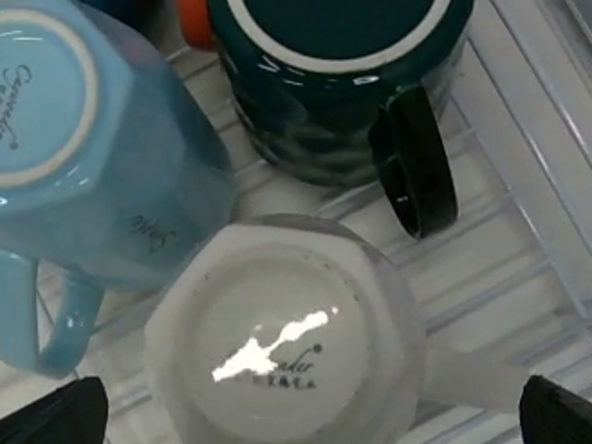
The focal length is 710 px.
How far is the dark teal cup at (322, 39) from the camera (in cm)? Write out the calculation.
True span: about 7.2 cm
Opposite edges: (215, 30), (460, 51)
Span in pixels = sqrt((460 - 215)^2 + (51 - 30)^2) = 246 px
Distance from the camera = focal length * true span / span in pixels = 710 * 7.2 / 246 = 20.8 cm
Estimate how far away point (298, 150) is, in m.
0.251
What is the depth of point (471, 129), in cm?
30.6
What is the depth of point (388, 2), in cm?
20.5
